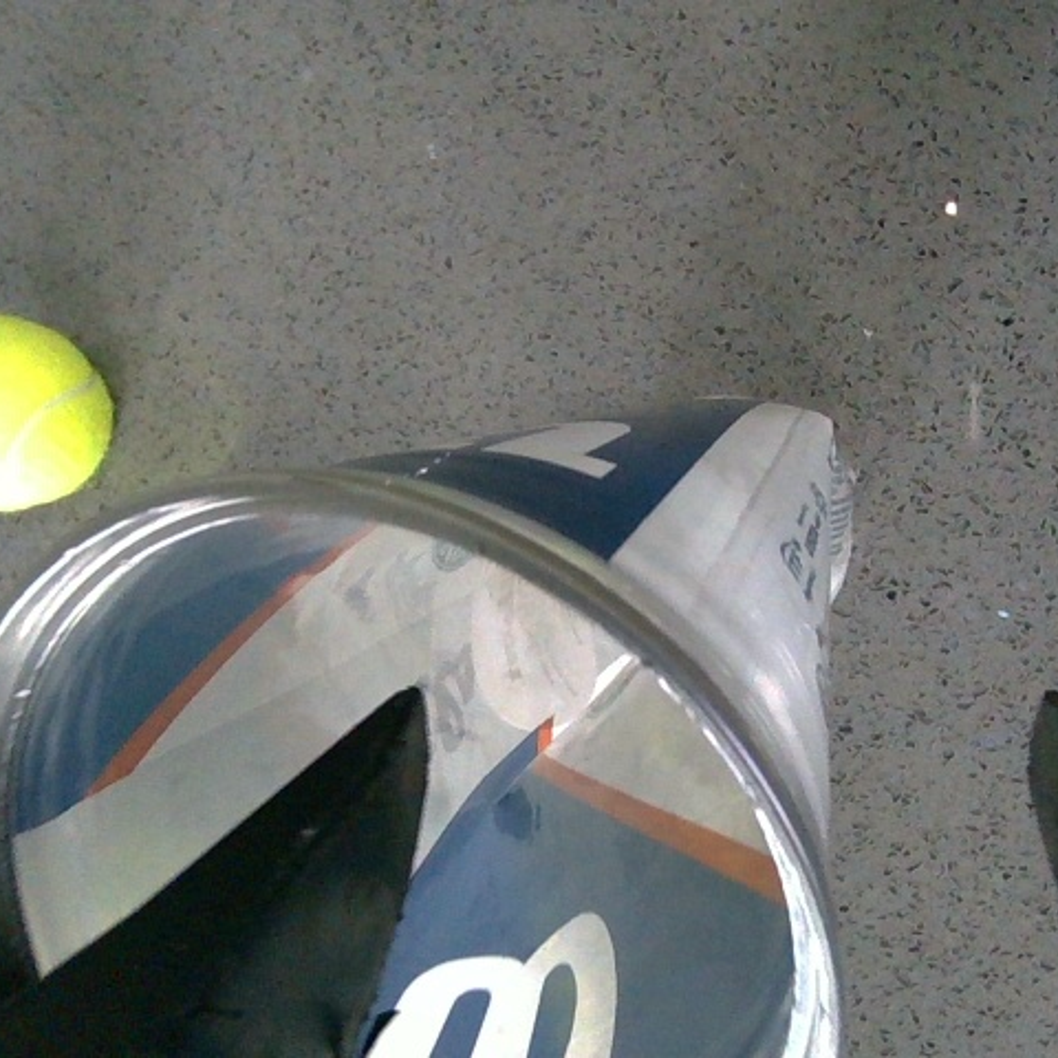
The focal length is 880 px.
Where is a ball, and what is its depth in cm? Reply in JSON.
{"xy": [20, 397], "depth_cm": 29.2}
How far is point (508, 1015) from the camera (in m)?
0.12
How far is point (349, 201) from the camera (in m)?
0.30
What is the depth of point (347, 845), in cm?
7.8
